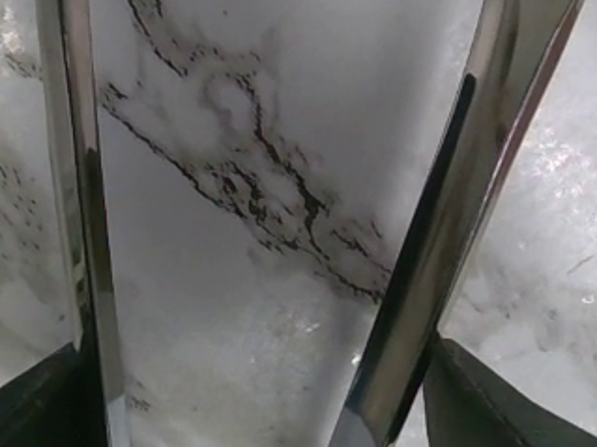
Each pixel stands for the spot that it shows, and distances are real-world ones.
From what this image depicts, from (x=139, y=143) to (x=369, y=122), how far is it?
3.8 centimetres

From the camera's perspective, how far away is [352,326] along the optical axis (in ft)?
0.50

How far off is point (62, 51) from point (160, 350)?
0.06 m

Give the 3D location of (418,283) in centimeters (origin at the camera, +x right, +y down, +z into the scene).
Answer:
(2.2, 1.1, 14.8)

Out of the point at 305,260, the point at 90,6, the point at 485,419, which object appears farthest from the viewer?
the point at 305,260

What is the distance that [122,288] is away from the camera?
0.15 m

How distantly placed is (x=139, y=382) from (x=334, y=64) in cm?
7.0

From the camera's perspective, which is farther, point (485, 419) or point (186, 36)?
point (186, 36)

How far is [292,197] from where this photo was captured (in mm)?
141

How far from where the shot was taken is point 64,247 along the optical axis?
142 millimetres

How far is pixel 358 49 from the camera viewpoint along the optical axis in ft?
0.43

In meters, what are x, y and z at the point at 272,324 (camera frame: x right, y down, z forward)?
(-0.005, 0.019, 0.151)

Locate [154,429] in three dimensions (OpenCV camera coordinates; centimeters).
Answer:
(-2.8, 4.1, 15.9)

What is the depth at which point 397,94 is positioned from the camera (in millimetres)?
135

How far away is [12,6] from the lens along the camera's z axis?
0.410 ft

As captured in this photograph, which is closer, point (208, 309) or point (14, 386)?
point (14, 386)

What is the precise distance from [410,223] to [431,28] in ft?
0.11

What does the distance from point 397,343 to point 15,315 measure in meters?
0.07

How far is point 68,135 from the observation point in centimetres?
13.4

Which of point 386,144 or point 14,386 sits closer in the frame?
point 14,386

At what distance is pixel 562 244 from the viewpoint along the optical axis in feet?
0.49

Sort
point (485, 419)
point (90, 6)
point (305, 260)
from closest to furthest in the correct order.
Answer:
point (485, 419)
point (90, 6)
point (305, 260)
